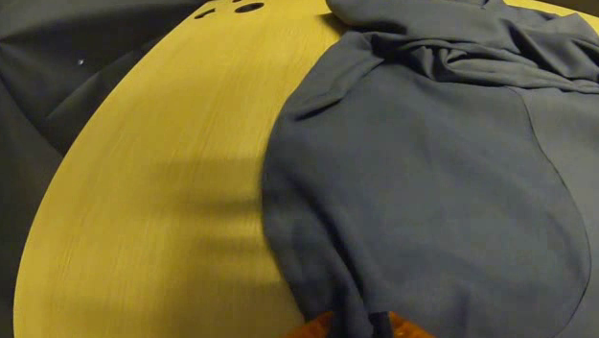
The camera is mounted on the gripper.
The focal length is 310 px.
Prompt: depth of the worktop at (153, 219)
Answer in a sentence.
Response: The picture puts the worktop at (153, 219) at a depth of 20.6 centimeters.

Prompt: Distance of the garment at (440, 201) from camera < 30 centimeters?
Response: yes

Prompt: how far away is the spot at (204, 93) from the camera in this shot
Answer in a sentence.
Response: The estimated depth of the spot at (204, 93) from the camera is 30.7 centimeters.

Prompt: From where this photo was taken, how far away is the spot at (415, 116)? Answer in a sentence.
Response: In this image, the depth of the spot at (415, 116) is roughly 21.8 centimeters.

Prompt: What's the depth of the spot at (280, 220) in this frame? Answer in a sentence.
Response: The spot at (280, 220) lies at roughly 18.1 centimeters from the camera.

